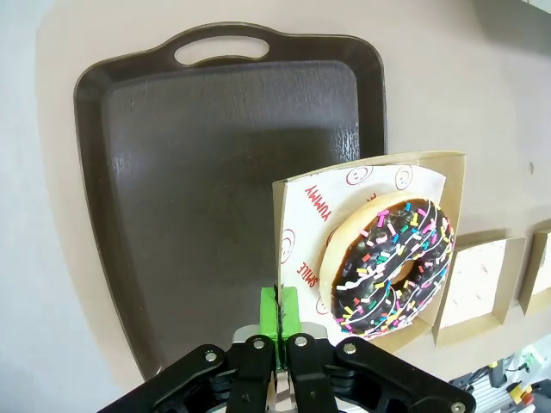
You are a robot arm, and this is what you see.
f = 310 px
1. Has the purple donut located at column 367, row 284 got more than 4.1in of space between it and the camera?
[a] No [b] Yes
b
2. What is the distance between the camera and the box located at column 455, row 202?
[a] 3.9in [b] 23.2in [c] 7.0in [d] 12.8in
c
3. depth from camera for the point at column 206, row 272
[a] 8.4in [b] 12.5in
b
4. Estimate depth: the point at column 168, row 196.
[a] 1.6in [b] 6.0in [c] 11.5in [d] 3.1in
c
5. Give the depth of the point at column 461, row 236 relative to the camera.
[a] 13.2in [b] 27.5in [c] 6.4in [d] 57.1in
a
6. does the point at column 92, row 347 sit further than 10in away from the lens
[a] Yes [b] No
a
